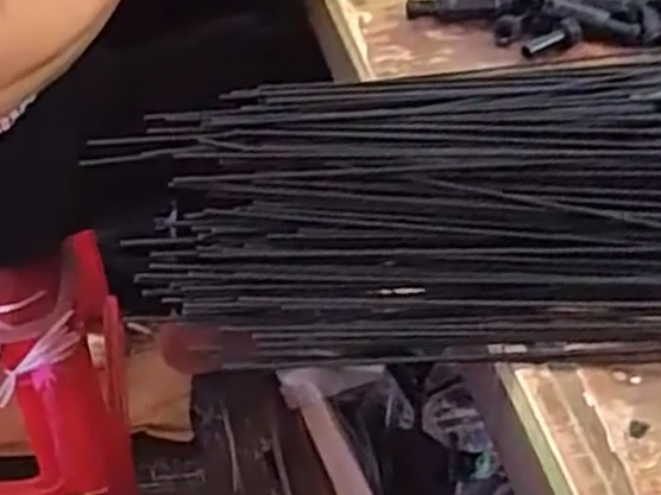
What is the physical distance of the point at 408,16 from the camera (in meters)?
0.619

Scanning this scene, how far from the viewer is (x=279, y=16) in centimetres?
79.2

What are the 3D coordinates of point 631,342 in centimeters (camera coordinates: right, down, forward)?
(14.1, 4.6, 44.3)

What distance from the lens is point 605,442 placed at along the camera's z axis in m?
0.405

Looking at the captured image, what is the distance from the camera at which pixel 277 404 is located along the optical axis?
117.2 centimetres

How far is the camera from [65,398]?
1.112 meters

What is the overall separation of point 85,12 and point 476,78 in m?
0.263

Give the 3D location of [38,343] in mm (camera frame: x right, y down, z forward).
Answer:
(-279, 92, 844)

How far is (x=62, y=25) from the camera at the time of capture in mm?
596

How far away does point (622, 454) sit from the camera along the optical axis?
1.315ft

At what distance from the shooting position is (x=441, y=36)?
60.9cm

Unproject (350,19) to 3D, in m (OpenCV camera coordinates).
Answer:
(0.012, -0.150, 0.618)

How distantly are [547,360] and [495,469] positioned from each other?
60.3cm

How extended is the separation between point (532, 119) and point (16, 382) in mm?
575

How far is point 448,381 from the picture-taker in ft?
3.490
